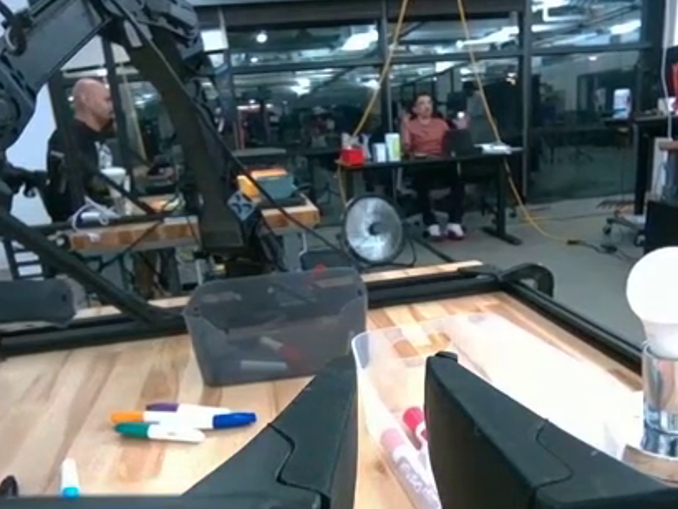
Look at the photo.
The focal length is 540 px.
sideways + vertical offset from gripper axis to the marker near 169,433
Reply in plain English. To center the marker near 169,433 on the tool axis, the gripper moves 17.2 cm left and 23.2 cm down.
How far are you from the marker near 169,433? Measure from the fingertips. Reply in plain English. Measured from the fingertips, the marker near 169,433 is 42.3 cm away.
